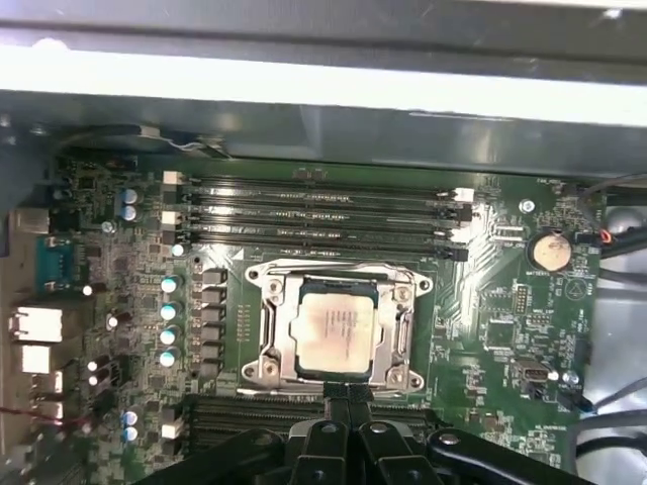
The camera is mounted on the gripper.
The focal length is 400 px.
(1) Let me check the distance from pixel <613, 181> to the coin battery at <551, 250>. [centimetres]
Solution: 4.7cm
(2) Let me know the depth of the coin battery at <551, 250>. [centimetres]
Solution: 21.5cm
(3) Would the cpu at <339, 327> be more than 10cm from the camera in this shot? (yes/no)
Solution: Yes
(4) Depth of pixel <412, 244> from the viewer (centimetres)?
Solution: 22.0cm
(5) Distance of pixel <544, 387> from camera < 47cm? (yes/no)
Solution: Yes
